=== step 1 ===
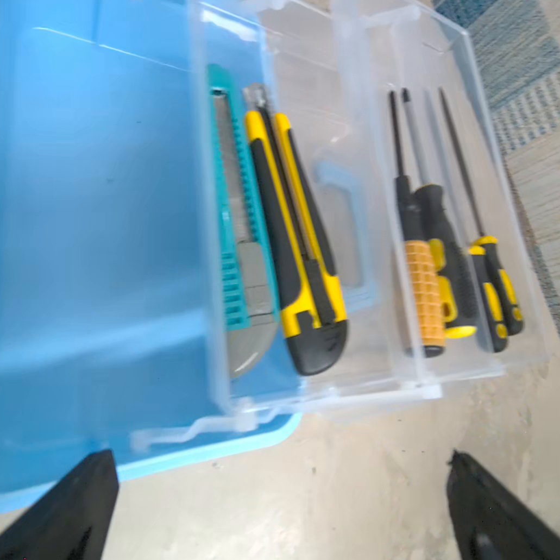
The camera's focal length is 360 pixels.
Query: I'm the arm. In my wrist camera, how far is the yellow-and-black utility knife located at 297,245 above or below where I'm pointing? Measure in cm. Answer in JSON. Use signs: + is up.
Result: {"up_cm": 0.9}
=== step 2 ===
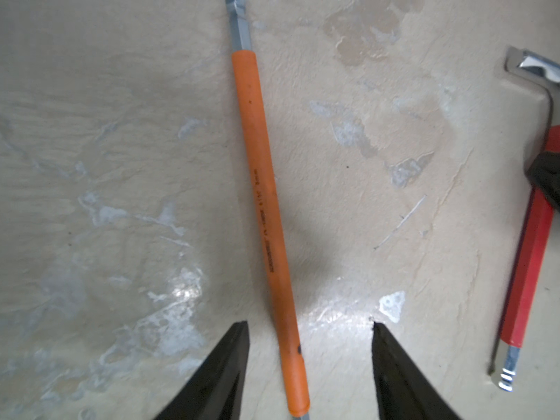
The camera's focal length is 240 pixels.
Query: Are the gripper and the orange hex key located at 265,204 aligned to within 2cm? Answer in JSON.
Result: {"result": false}
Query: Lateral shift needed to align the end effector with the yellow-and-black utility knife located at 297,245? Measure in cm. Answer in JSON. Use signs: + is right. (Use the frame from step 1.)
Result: {"right_cm": 1.2}
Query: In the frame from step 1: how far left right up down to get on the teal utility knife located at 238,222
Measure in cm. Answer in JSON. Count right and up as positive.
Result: {"right_cm": -1.9, "up_cm": 2.2}
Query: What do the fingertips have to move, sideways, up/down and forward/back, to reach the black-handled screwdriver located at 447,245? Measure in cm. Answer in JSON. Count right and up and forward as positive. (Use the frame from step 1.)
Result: {"right_cm": 9.4, "up_cm": 0.8, "forward_cm": 12.0}
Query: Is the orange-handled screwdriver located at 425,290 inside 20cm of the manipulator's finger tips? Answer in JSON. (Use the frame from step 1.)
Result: {"result": true}
